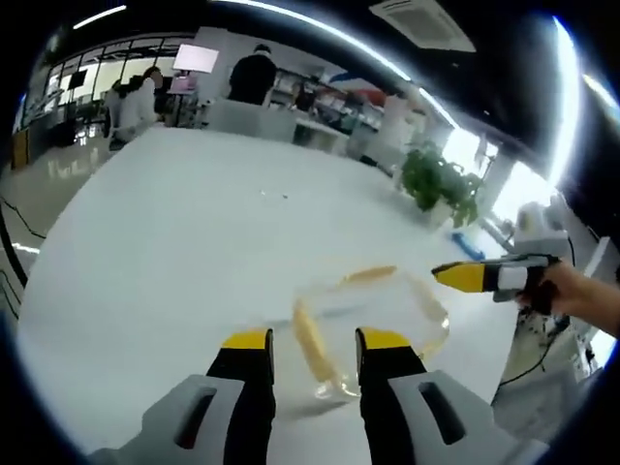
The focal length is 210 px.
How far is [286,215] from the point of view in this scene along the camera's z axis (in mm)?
427

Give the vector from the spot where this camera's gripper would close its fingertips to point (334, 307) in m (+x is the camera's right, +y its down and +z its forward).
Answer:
(0.029, 0.052, 0.148)

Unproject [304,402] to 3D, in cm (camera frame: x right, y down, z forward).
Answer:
(-1.1, 16.7, 15.2)

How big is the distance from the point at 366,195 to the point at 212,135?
74.5cm

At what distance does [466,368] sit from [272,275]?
0.366m

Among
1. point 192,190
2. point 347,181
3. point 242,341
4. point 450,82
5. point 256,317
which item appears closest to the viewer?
point 242,341

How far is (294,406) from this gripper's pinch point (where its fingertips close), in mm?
120

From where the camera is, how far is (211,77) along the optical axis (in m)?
2.765

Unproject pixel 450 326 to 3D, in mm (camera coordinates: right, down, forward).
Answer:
(258, 178, 300)

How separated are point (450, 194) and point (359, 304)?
0.565 meters

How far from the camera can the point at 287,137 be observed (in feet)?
3.223

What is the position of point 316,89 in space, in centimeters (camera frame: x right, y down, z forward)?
(0.8, -327.8, 386.6)

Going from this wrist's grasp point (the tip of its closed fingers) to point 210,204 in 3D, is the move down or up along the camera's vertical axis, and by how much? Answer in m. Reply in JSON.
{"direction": "up", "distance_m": 0.107}

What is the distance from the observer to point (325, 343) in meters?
0.220

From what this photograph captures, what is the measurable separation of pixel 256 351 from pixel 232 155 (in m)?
0.686

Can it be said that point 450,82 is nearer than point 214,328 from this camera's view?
No

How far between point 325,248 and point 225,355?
12.31 inches

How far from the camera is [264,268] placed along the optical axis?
0.943 ft

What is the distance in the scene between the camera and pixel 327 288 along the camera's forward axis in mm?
298

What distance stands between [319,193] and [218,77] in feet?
13.606

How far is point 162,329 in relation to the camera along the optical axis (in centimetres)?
15.5

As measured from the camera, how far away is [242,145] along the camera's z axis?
767 mm

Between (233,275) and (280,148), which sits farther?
(280,148)

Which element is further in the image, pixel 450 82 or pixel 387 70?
pixel 387 70

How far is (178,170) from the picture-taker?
17.04 inches

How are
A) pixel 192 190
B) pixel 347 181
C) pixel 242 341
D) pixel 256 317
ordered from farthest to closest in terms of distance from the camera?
1. pixel 347 181
2. pixel 192 190
3. pixel 256 317
4. pixel 242 341

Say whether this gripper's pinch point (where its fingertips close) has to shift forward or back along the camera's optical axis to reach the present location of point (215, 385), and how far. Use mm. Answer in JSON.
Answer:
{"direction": "back", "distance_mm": 76}
